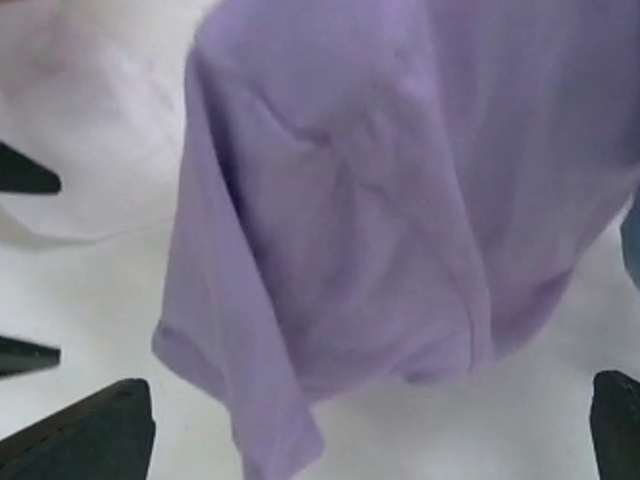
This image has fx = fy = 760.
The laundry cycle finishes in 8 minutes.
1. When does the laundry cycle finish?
It finishes in 8 minutes.
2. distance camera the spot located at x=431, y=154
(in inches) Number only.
9.9
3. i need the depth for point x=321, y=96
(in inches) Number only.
9.2
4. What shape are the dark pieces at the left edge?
Tapered, with blunt tips
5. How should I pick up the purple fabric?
Pinch a raised fold gently and lift it slowly so it doesn't snag.
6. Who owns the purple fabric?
I can't tell who owns it from the photo.
